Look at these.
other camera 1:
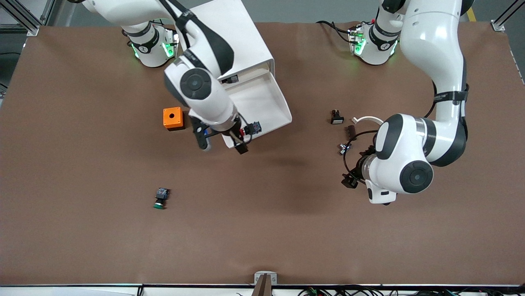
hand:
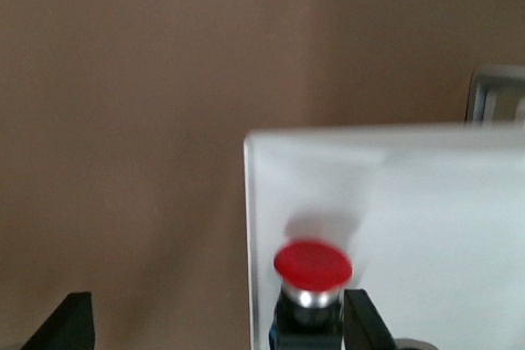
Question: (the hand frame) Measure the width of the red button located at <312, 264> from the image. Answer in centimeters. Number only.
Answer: 4.0

